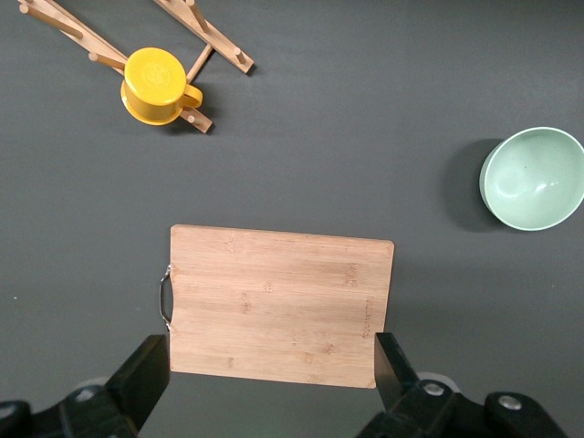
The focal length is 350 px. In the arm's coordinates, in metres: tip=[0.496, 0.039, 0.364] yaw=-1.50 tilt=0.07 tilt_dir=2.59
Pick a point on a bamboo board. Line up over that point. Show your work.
Bamboo board: pixel (275, 306)
Going straight down, the gripper lands at: (298, 228)
Offset right in the image ≈ -0.036 m
Offset up in the image ≈ -0.117 m
Image right, in the arm's axes = (cos(yaw), sin(yaw)) = (cos(-1.50), sin(-1.50)) = (0.071, -0.997)
Image up, in the arm's axes = (-sin(yaw), cos(yaw)) = (0.997, 0.071)
Move = offset right * image right + offset up * image up = -0.036 * (0.071, -0.997) + (-0.117) * (0.997, 0.071) = (-0.119, 0.028) m
Target = tip + move = (0.496, 0.039) + (-0.119, 0.028) = (0.377, 0.067) m
Distance to move = sqrt((-0.119)^2 + 0.028^2) = 0.122 m
Lined up before the move (within 0.02 m)? 0.122 >= 0.02, so no
